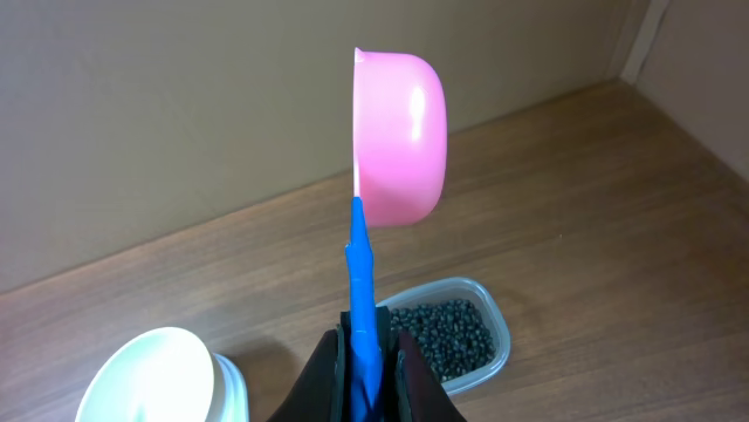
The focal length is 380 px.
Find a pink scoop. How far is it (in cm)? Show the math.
Location: (399, 97)
Edge pixels: (400, 54), (400, 224)
Size in pixels = 224 − 54 = 170 px
Physical size ≈ 6.6 cm
Distance = focal length × physical size ÷ size in pixels = 380 × 6.6 ÷ 170 = 14.8 cm
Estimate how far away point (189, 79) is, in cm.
49.0
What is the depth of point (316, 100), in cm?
56.5
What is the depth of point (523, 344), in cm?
46.6
